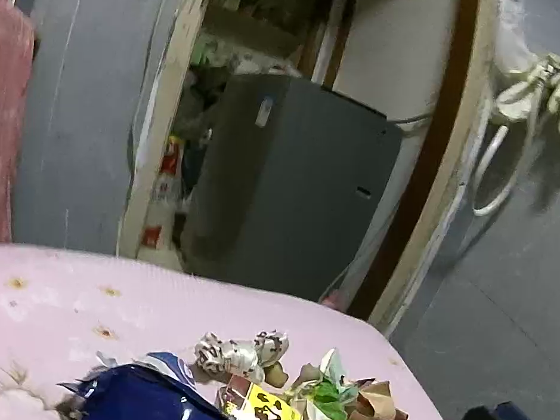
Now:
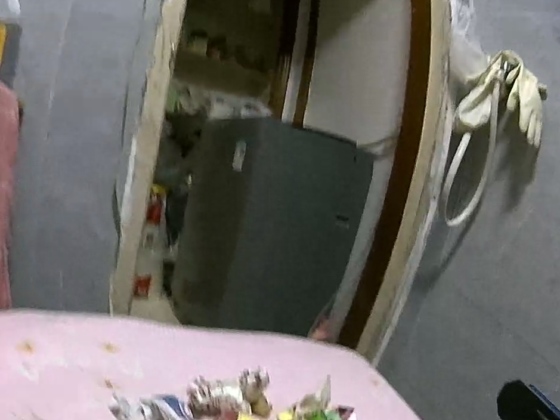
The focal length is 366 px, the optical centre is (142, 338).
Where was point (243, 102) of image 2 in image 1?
[272, 62]
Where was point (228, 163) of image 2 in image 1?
[251, 119]
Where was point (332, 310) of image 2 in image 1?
[344, 281]
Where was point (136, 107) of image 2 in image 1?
[161, 48]
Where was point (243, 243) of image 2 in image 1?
[260, 201]
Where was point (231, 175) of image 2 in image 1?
[254, 131]
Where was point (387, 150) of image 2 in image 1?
[418, 128]
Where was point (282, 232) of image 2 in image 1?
[301, 195]
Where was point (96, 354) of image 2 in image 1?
[94, 297]
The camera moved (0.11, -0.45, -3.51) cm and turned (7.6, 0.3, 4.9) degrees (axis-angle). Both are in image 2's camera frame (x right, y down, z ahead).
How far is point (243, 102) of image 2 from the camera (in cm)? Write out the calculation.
Same point in image 1: (272, 62)
Lens distortion: too large to triangulate
Estimated depth ≈ 161.2 cm
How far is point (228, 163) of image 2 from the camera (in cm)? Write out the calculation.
Same point in image 1: (251, 119)
Lens distortion: too large to triangulate
Estimated depth ≈ 108.4 cm
